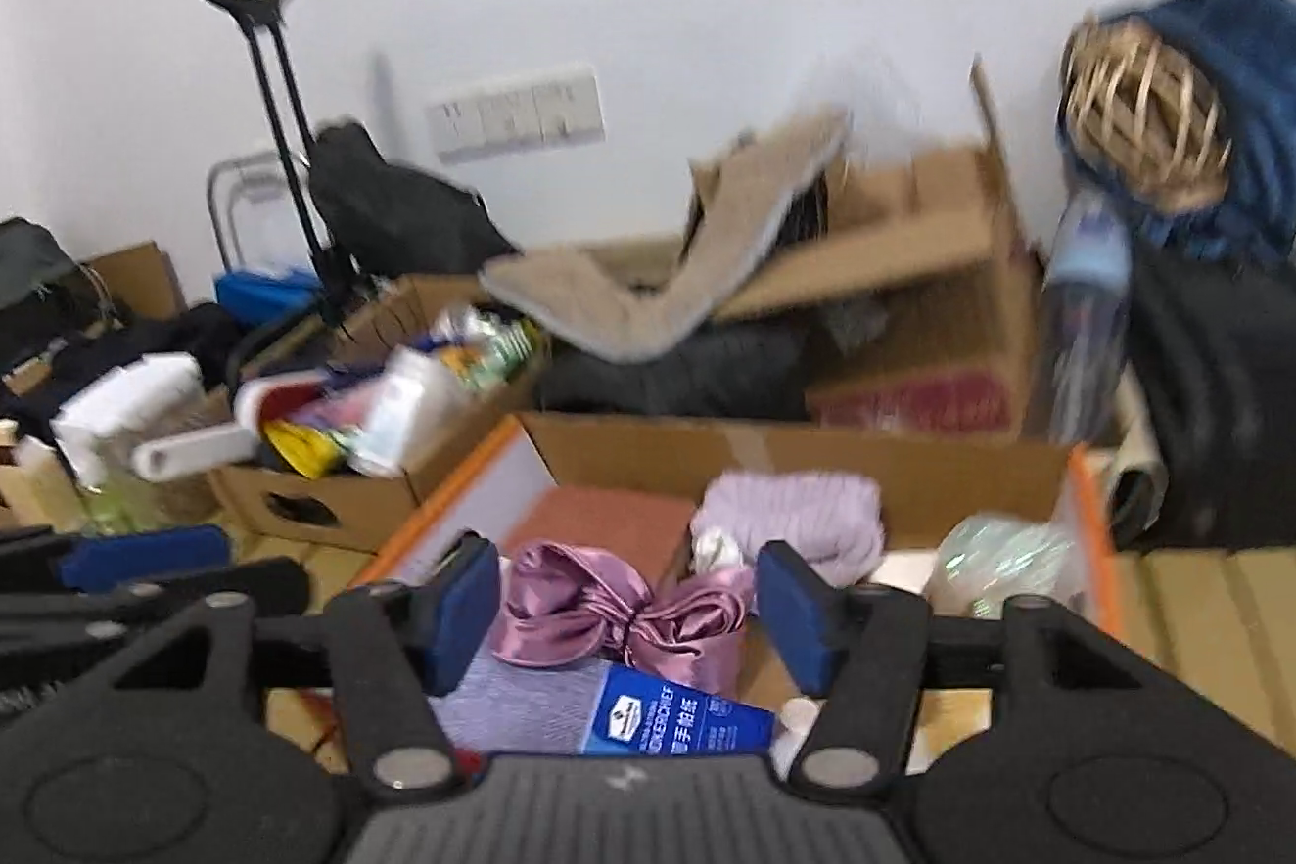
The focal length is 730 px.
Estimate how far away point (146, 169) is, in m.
1.157
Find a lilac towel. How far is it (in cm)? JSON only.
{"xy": [826, 514], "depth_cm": 34.8}
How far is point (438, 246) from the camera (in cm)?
79.0
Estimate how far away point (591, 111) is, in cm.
90.0
